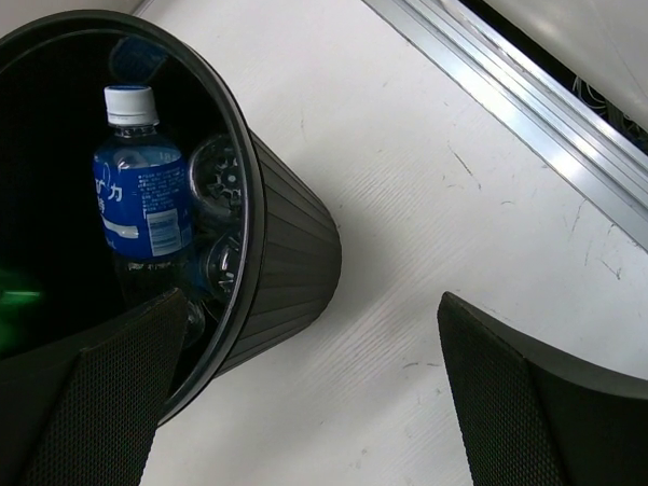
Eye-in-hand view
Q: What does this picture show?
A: A black ribbed bin holding plastic bottles, one with a blue label and white cap, sits on a scuffed white surface with dark gripper fingers in the foreground.
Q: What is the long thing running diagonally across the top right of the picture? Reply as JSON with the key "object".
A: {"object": "silver metal rail"}
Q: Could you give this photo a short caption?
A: Plastic bottles in a black bin
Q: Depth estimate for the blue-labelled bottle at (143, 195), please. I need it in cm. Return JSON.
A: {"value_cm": 28.5}
